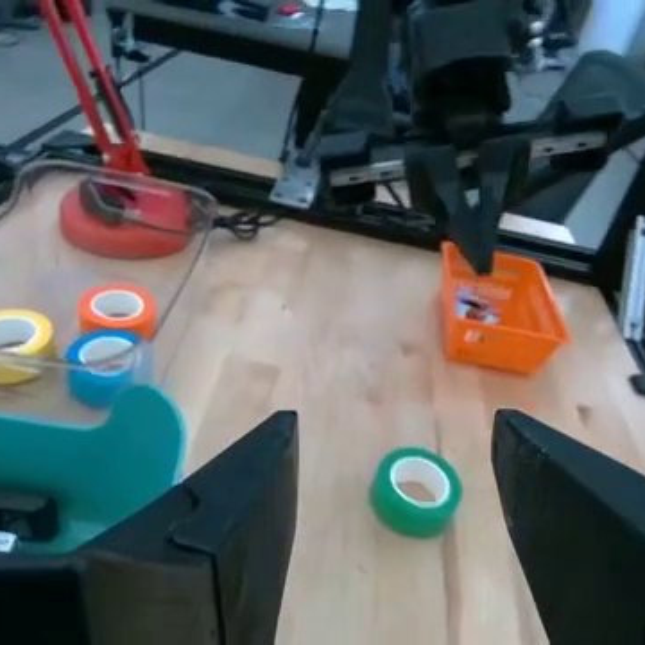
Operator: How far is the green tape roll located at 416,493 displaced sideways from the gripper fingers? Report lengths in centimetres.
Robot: 4.3cm to the right
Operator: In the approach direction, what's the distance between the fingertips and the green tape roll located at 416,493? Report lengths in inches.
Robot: about 9.6in
